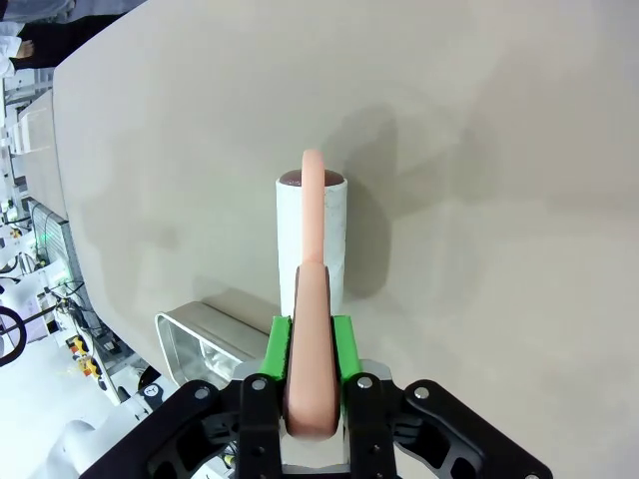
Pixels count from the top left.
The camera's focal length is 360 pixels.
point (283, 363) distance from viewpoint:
4.8 inches
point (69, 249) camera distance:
57.3 inches
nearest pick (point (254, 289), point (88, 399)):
point (254, 289)
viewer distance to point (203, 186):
13.7 inches
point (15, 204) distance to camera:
104.1 inches
